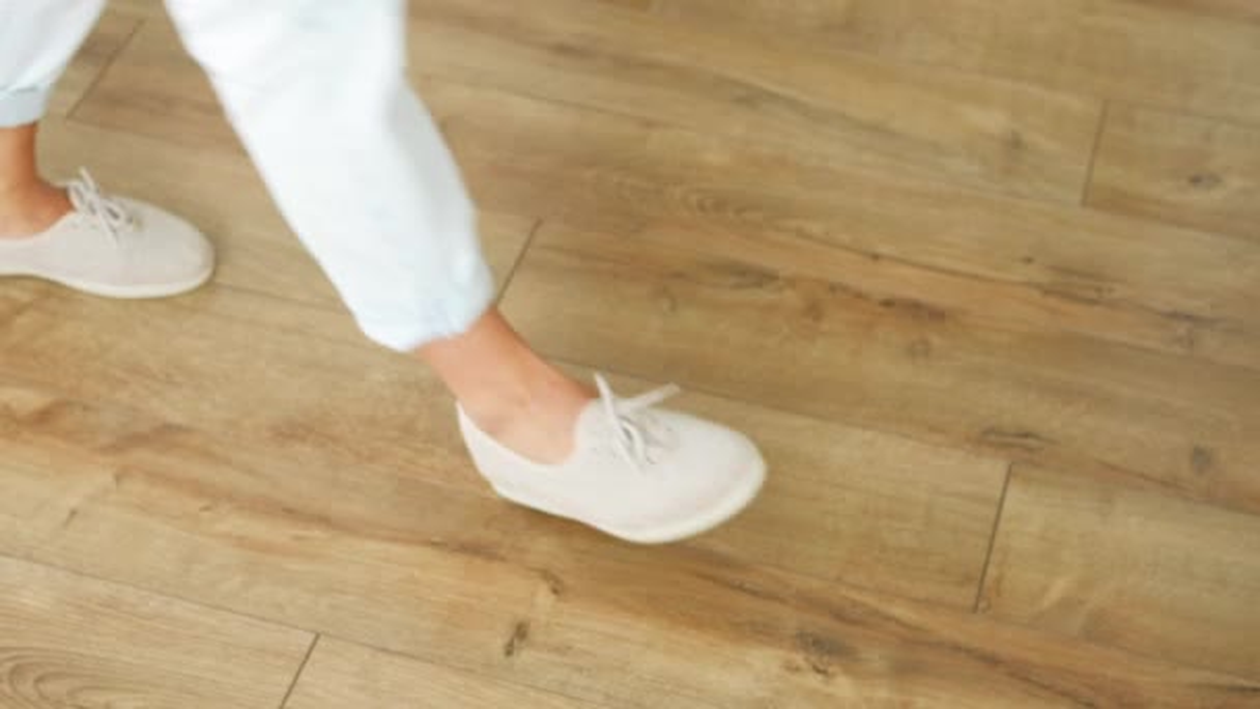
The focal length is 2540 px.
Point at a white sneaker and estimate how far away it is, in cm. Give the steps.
Location: (631, 469)
Opposite edges: (473, 461), (763, 475)
Apparent span = sqrt((763 - 473)^2 + (475 - 461)^2) = 290 px
Actual span ≈ 24.0 cm
Depth = focal length * actual span / apparent span = 2540 * 24.0 / 290 = 210.2 cm
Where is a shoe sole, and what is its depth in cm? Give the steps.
Location: (674, 527)
Opposite edges: (500, 496), (755, 498)
Apparent span = sqrt((755 - 500)^2 + (498 - 496)^2) = 255 px
Actual span ≈ 21.0 cm
Depth = focal length * actual span / apparent span = 2540 * 21.0 / 255 = 209.2 cm
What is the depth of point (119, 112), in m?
2.500
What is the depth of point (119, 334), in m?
2.290
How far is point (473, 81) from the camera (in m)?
2.538
